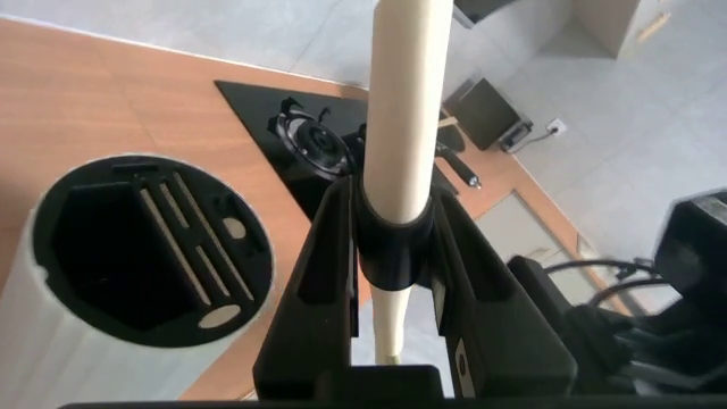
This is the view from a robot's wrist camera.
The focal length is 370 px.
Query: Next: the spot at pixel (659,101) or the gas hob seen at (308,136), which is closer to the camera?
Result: The gas hob seen at (308,136)
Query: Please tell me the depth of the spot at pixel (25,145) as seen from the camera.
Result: 37.7 cm
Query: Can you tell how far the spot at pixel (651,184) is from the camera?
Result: 164.9 cm
